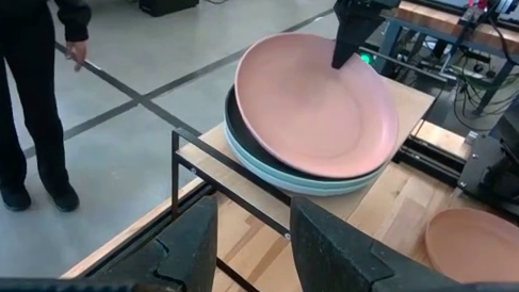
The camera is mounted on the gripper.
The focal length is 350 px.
lens-to-black plate near <242, 134> distance: 375 mm
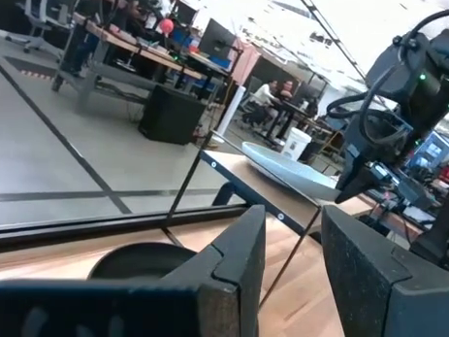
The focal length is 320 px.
lens-to-white plate near <312, 183> distance: 449 mm
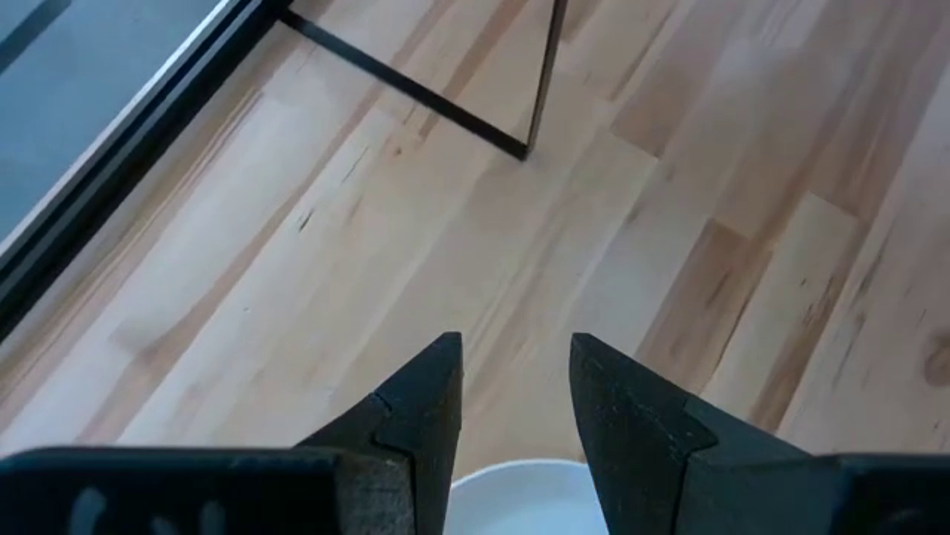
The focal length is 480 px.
lens-to-white plate near <523, 497> distance: 257 mm
